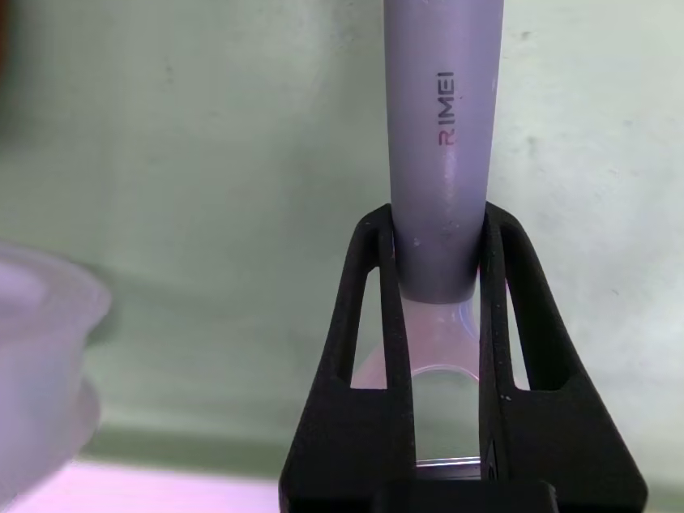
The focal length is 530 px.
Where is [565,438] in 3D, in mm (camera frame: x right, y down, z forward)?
(34, 27, 77)

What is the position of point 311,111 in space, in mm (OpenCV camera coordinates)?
(-9, -45, 164)

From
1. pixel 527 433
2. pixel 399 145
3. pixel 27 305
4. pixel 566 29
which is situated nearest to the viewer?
pixel 527 433

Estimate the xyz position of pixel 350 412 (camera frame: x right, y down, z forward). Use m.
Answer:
(0.002, 0.025, 0.085)

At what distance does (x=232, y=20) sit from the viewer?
6.36 inches

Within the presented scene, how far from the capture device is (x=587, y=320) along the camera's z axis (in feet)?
0.547

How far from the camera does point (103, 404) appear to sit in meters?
0.182

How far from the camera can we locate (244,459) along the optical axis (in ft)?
0.586

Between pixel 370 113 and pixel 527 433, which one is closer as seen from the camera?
pixel 527 433

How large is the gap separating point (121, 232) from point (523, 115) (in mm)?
132

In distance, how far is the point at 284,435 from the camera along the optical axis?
180 millimetres

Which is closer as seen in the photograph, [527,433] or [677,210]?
[527,433]

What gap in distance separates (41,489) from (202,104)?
0.465 feet

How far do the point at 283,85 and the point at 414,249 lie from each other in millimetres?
69

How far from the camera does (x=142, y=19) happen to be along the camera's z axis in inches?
6.43

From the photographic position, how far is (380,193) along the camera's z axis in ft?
0.544

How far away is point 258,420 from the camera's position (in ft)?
0.589

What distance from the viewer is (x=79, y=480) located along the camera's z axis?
18.7 centimetres

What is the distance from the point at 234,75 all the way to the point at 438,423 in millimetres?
129

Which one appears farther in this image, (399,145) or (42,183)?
(42,183)

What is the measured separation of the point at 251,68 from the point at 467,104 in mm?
79

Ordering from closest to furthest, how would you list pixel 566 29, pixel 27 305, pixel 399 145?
pixel 399 145 < pixel 566 29 < pixel 27 305

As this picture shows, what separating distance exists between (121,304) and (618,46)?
17.6cm
